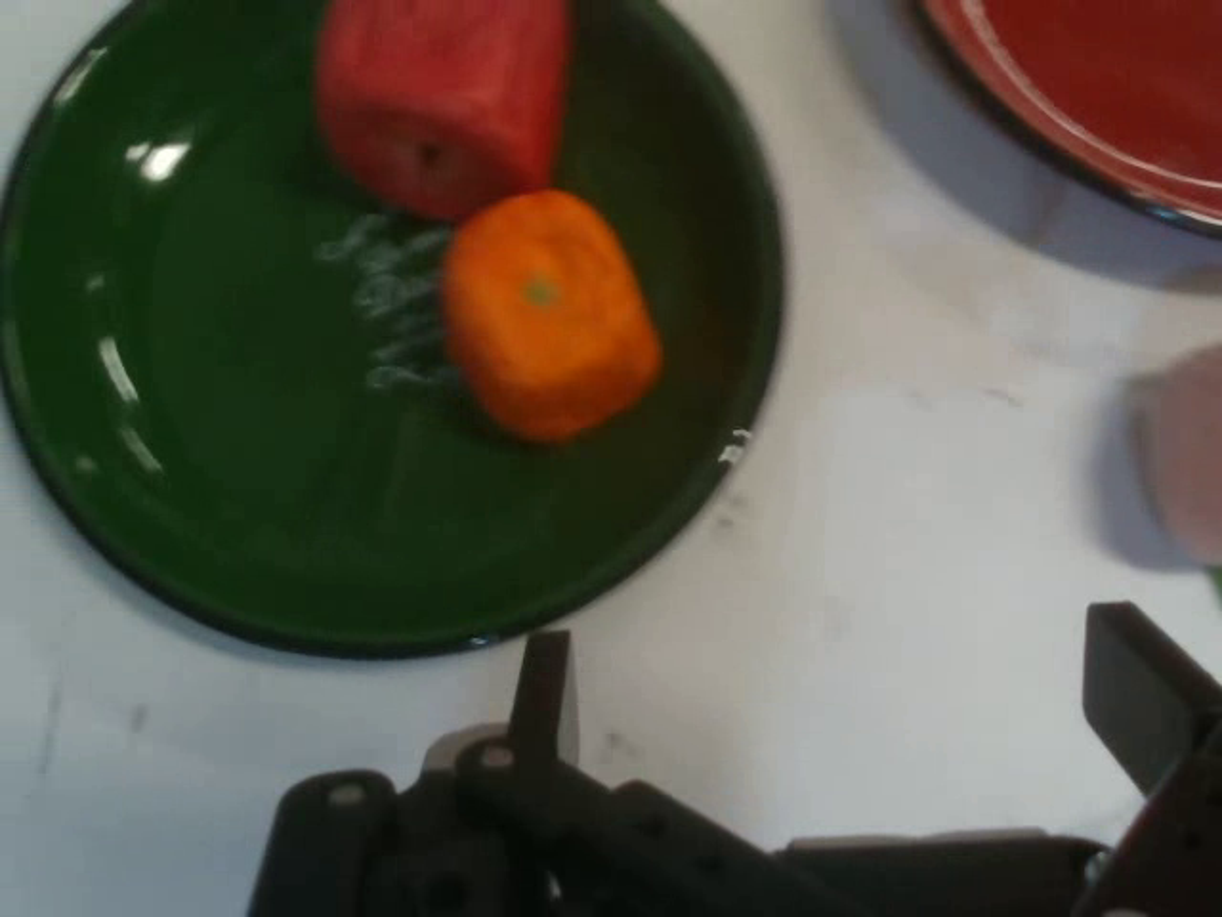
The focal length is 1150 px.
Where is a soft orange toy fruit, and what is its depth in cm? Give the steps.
Position in the image: (554, 335)
Edges: (493, 208), (594, 424)
Span in pixels = √((594 − 493)² + (424 − 208)²) = 238 px
Physical span ≈ 6.7 cm
Depth = focal length × physical span ÷ span in pixels = 1150 × 6.7 ÷ 238 = 32.4 cm
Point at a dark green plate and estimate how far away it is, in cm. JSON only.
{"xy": [243, 411], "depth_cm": 34.6}
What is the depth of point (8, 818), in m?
0.319
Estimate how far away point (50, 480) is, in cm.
32.0
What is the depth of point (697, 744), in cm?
32.5
